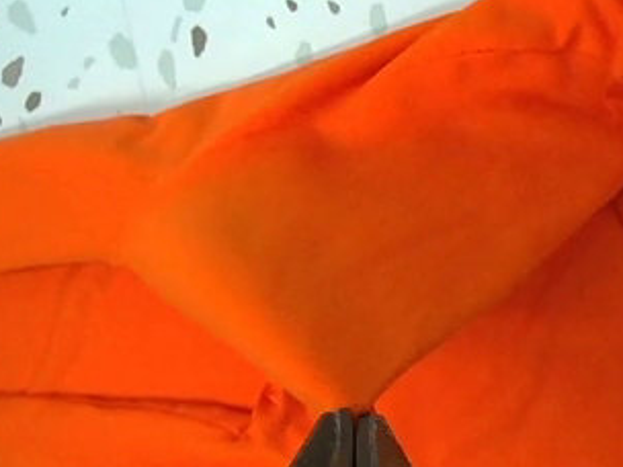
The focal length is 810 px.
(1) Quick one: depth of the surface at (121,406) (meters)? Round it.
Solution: 0.39 m
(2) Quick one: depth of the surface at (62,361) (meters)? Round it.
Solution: 0.42 m
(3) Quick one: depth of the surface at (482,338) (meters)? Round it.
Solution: 0.28 m
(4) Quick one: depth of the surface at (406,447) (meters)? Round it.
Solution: 0.30 m
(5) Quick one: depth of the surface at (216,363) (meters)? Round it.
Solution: 0.36 m
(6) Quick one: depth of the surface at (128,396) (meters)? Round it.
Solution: 0.39 m
